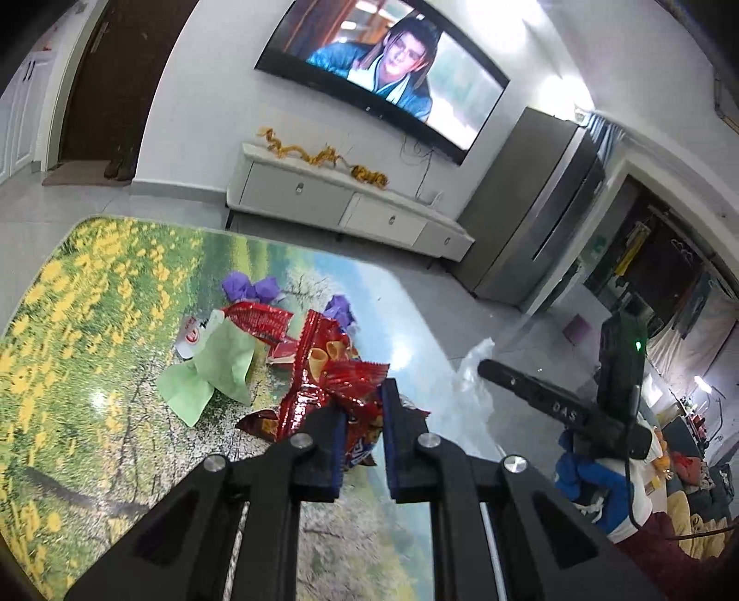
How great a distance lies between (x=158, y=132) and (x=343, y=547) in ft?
5.718

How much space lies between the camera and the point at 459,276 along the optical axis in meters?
2.281

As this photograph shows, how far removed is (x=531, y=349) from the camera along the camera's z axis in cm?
201.6

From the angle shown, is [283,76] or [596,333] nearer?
[283,76]

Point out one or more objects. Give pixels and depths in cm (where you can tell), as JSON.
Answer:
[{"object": "green paper", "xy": [208, 370], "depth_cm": 18.6}, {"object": "printed table", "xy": [83, 323]}, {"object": "red snack wrapper", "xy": [336, 383], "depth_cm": 11.8}, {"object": "white cup-like wrapper", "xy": [194, 334], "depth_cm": 23.0}]

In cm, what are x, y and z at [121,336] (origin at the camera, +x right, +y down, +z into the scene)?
(-22.8, 2.4, 19.2)

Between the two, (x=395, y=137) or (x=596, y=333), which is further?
(x=596, y=333)

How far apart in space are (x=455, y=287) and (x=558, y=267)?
1.310 meters

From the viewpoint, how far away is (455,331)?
5.174ft

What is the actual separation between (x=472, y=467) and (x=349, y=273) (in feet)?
1.397

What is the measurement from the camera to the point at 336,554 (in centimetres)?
15.1

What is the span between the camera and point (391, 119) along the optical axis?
1408 millimetres

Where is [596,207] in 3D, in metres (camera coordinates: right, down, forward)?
(2.316, -1.045, 2.003)

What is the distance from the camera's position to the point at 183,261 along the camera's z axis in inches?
12.09

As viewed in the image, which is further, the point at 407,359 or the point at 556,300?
the point at 556,300

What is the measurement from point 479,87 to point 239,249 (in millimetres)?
2007

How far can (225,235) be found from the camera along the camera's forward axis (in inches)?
15.40

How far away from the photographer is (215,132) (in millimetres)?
1126
